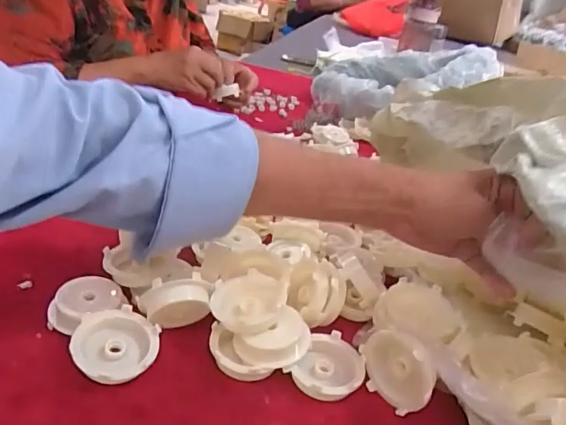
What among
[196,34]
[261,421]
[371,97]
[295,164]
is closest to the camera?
[261,421]

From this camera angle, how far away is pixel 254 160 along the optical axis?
1.150ft

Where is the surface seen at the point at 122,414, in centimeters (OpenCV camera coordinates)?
(-10.5, 13.1, 31.4)

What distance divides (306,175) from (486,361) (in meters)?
0.199

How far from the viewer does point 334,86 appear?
965 mm

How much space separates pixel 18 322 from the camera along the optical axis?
370 millimetres

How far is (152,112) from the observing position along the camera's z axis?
1.081 feet

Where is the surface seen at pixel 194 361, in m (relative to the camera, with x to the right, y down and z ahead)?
(-0.065, 0.110, 0.357)

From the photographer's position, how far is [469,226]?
1.193 ft

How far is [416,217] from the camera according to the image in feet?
1.244

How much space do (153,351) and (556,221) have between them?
0.280 m

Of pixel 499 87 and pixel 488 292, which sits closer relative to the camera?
pixel 499 87

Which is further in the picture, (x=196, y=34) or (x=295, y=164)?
(x=196, y=34)

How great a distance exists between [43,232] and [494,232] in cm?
39.8

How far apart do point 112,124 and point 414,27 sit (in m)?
1.102

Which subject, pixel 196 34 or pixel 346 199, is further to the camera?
pixel 196 34

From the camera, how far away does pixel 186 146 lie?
0.332 meters

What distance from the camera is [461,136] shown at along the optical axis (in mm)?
438

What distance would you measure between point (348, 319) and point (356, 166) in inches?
5.67

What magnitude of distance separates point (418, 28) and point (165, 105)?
1.068 m

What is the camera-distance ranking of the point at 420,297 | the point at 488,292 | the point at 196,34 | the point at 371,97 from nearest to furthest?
the point at 420,297, the point at 488,292, the point at 371,97, the point at 196,34

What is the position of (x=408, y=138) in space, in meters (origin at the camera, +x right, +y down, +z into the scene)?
(0.149, -0.088, 0.578)

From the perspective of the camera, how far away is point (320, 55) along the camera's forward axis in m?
1.417
